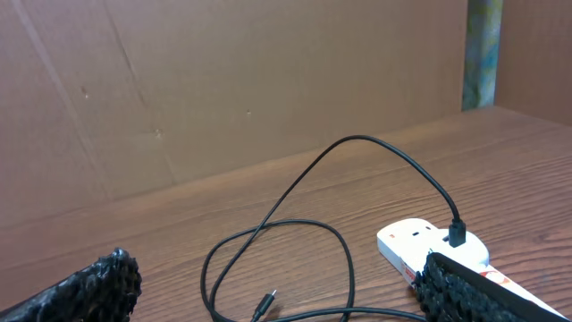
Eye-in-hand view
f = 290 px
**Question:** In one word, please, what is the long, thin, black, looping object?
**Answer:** Cable

**Question:** How far back from the lens is the surface at (364, 72)?
**Answer:** 593 mm

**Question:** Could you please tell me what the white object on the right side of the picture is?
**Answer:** It appears to be a white power strip with a black plug in it.

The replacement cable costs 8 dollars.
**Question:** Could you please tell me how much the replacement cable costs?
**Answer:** 8 dollars

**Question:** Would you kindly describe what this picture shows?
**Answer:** A black cable loops across a brown wooden surface, with one end plugged into a white power strip, in front of a plain brown wall, and dark gripper fingers show at the lower edges.

